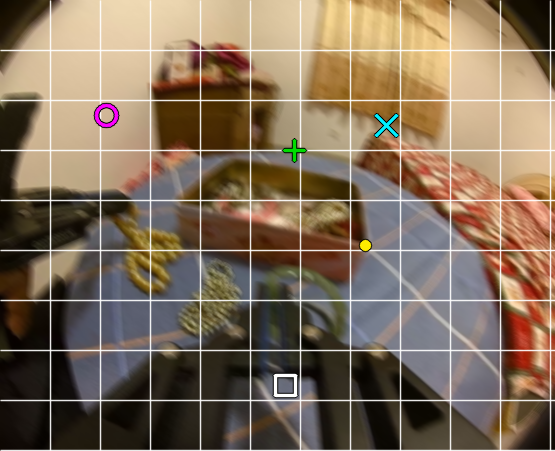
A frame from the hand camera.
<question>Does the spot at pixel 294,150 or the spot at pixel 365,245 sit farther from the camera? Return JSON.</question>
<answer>{"result": "spot at pixel 294,150"}</answer>
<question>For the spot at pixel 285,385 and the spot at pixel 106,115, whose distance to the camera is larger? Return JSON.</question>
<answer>{"result": "spot at pixel 106,115"}</answer>
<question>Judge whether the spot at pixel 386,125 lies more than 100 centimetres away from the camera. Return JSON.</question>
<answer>{"result": true}</answer>
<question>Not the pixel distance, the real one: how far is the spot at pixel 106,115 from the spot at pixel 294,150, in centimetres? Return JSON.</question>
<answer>{"result_cm": 195.6}</answer>
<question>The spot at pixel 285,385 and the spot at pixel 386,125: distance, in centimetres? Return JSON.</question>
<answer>{"result_cm": 248.4}</answer>
